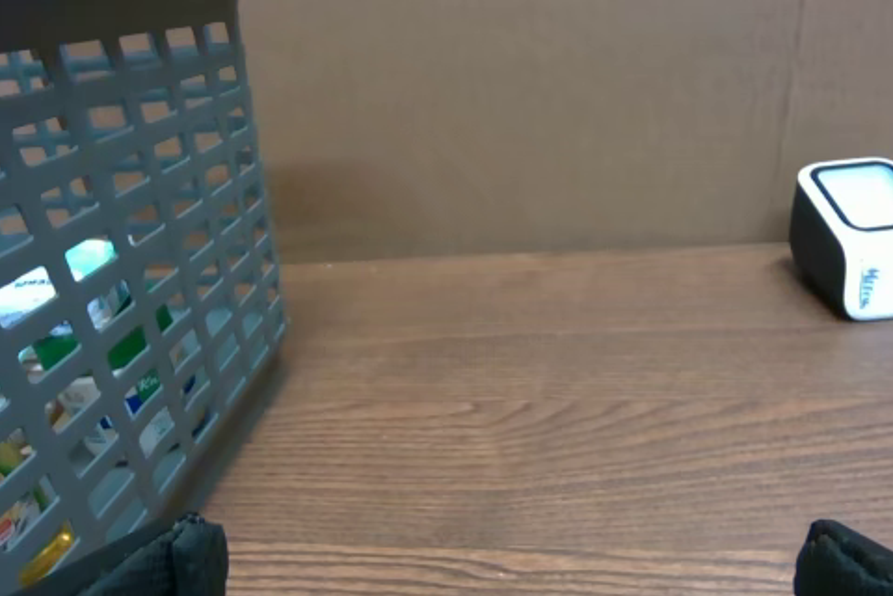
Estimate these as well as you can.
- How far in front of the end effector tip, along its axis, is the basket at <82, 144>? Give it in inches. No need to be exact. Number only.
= 7
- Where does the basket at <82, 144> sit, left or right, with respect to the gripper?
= left
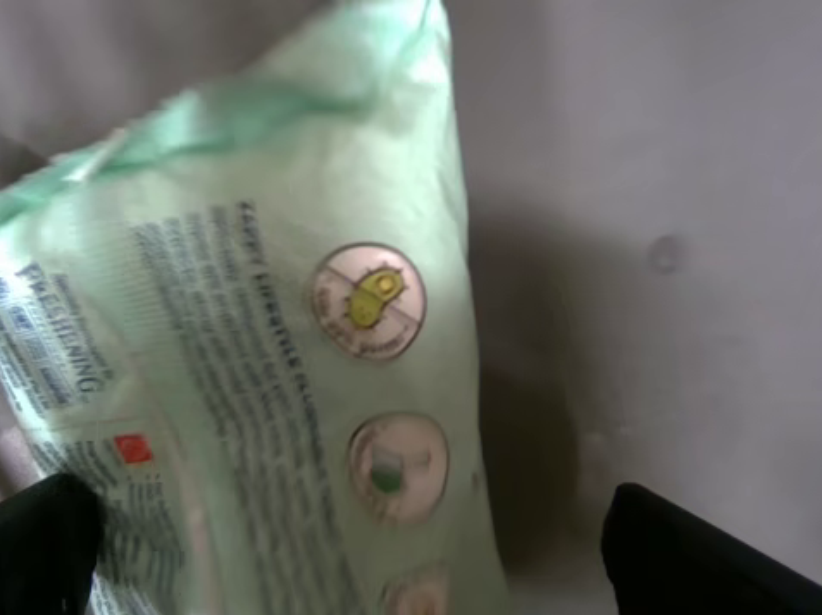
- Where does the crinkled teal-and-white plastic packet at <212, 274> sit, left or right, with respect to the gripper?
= left
